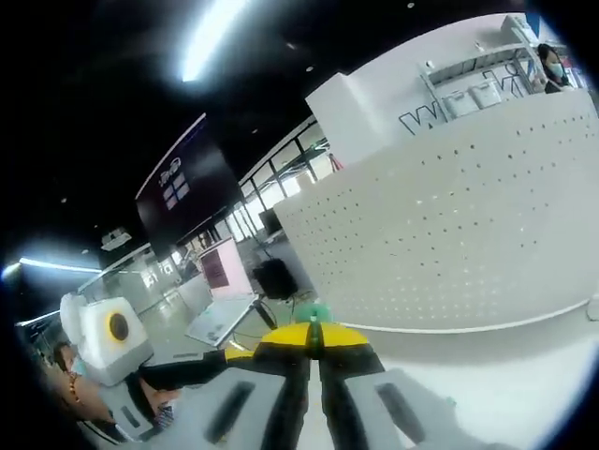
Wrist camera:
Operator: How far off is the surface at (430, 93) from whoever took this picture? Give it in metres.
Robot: 1.754 m.
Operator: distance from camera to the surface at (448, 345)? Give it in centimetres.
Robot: 26.7 cm.
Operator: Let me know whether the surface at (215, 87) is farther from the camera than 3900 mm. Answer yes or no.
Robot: No.
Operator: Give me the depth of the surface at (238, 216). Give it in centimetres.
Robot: 587.2 cm.
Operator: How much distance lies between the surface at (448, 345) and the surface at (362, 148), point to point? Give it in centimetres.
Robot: 265.3 cm.
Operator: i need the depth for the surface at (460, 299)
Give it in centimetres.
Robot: 26.1 cm.
